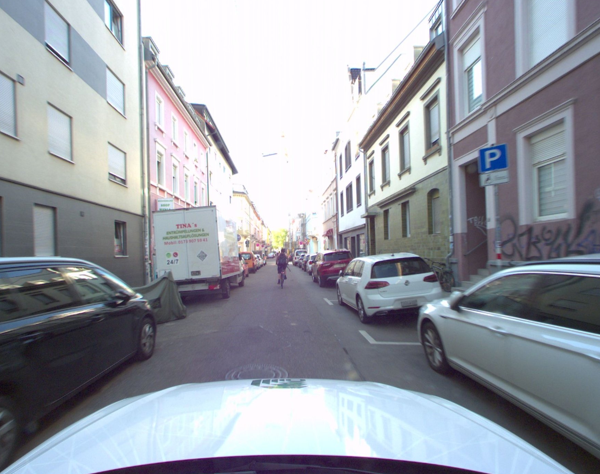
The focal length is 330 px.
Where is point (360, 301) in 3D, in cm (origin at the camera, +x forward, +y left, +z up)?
(766, -134, -147)

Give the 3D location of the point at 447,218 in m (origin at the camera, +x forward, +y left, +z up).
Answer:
(11.66, -4.87, 0.60)

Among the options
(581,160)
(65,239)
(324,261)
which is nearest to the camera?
(581,160)

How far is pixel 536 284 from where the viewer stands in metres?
2.87

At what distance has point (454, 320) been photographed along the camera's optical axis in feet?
12.6

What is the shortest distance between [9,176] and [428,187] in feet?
42.3

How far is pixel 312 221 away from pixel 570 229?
177 feet

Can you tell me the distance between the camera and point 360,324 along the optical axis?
7171 mm

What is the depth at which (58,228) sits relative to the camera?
8.93 meters

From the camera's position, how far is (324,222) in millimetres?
42616

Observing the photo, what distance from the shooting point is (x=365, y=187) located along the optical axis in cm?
2199

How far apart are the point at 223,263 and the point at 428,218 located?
7864 mm

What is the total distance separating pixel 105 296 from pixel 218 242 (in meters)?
6.68

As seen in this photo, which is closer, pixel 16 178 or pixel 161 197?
pixel 16 178

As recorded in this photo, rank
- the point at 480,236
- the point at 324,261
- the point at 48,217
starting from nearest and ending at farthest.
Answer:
the point at 48,217 → the point at 480,236 → the point at 324,261

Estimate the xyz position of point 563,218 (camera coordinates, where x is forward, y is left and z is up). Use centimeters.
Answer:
(713, -521, 35)

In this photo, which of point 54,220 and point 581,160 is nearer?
point 581,160

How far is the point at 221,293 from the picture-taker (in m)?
11.4

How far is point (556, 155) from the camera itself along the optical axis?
24.5 ft

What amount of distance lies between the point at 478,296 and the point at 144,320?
4.44 m

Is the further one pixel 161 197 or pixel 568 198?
pixel 161 197

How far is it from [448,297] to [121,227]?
1302 centimetres

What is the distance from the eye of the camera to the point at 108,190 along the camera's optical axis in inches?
467
